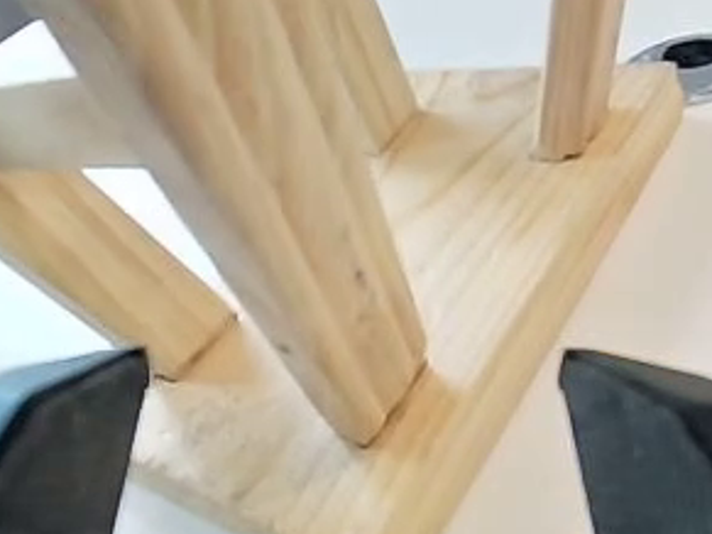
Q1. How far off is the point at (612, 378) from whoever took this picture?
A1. Around 8.7 centimeters.

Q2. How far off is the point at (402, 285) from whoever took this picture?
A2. Around 20.3 centimeters.

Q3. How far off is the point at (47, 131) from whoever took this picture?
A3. Around 17.2 centimeters.

